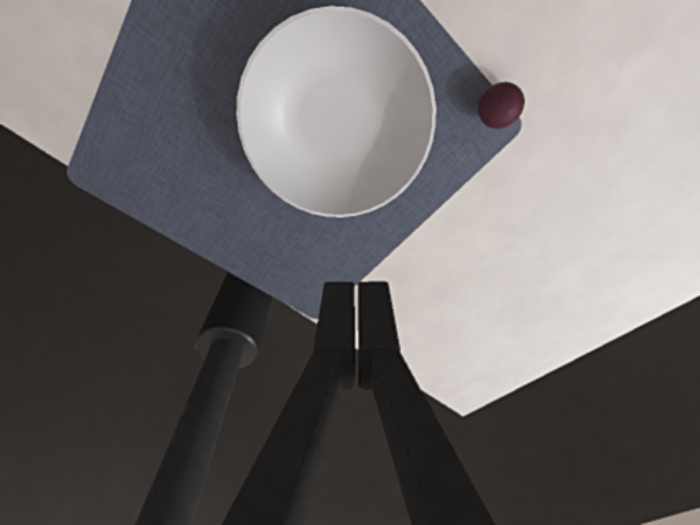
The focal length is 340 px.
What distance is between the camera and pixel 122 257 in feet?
4.454

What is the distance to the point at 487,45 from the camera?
305 mm

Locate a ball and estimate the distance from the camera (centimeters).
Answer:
(501,105), 29.8 centimeters

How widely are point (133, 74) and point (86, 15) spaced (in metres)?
0.050

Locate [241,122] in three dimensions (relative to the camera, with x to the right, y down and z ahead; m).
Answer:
(-0.095, -0.123, 0.299)

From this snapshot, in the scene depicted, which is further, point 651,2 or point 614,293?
point 614,293

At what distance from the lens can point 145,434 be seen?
2.100m

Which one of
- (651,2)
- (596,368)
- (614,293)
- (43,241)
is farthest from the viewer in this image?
(596,368)

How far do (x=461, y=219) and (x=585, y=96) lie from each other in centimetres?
16.4

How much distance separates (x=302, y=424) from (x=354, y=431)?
230.4 cm

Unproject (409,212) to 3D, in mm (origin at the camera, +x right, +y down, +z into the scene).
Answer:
(69, -58, 397)

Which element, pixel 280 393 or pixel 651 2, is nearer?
pixel 651 2

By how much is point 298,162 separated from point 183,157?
0.398 ft

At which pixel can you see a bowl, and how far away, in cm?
[337, 111], 32.9 cm

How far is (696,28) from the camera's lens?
0.984ft

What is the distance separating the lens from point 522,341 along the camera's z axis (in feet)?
1.732

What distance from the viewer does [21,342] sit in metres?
1.621

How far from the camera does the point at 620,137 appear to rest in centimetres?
35.3

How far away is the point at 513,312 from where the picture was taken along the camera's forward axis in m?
0.493
